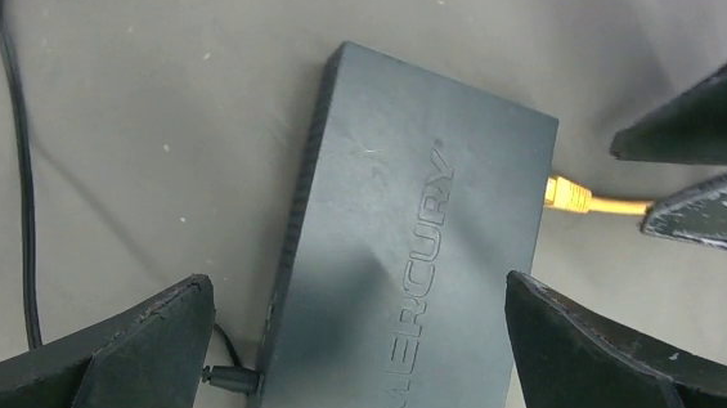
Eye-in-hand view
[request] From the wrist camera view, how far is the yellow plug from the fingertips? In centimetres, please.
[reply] Approximately 12.7 centimeters.
